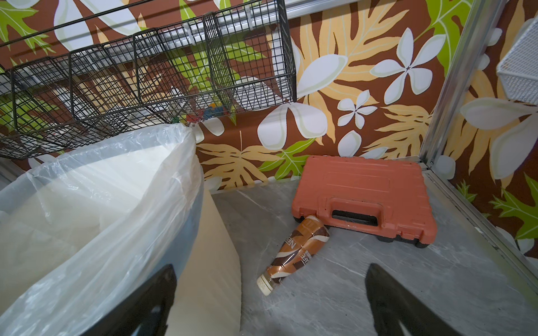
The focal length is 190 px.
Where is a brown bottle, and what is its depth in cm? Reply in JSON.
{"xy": [296, 253], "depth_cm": 35.2}
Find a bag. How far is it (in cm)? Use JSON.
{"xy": [116, 188], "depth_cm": 30.1}
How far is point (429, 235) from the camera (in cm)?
32.9
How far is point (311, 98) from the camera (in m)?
0.45
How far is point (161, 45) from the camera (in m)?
0.35
